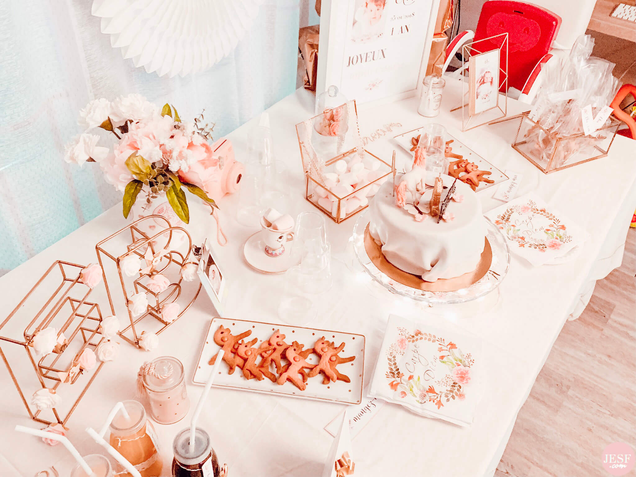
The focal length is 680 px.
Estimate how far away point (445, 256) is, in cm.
133.6
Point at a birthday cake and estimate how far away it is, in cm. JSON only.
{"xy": [429, 224], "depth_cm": 134.2}
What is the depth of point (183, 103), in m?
1.727
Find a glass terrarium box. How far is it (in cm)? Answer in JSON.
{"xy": [339, 163], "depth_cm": 162.7}
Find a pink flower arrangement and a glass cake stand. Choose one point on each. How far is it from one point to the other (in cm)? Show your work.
Pink flower arrangement: pixel (147, 151), depth ≈ 129.4 cm
Glass cake stand: pixel (438, 296), depth ≈ 134.5 cm
Offset in the image plane ≈ 63.2 cm
Depth offset = 134.5 - 129.4 = 5.1 cm
Distance = √(offset in the image plane² + depth offset²) = √(63.2² + 5.1²) = 63.4 cm
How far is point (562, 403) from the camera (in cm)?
200.7
